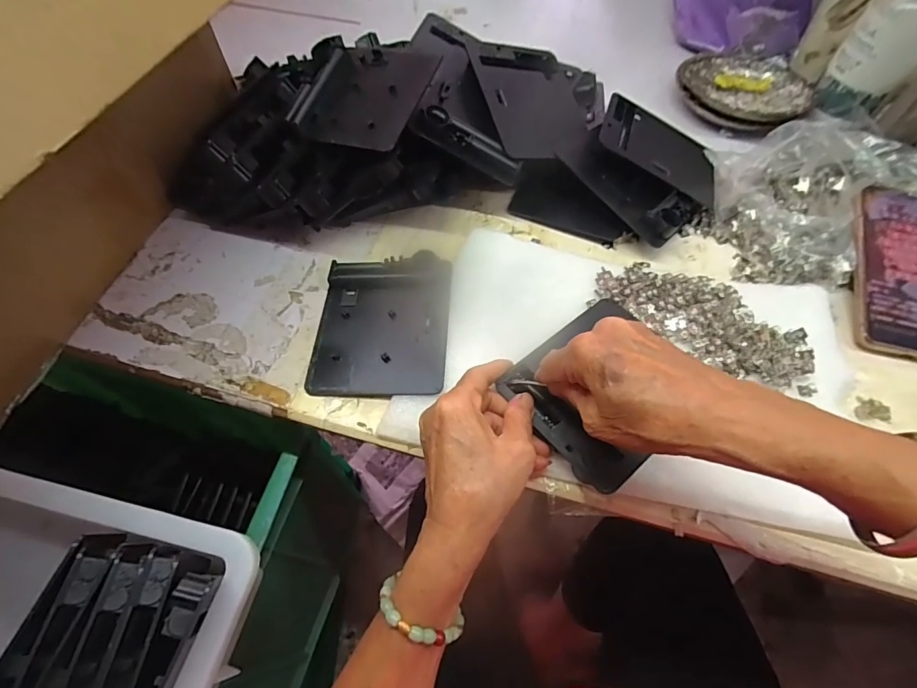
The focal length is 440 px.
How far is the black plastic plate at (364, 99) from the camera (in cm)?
39.5
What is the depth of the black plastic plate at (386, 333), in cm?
37.1
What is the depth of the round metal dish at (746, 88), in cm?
52.2
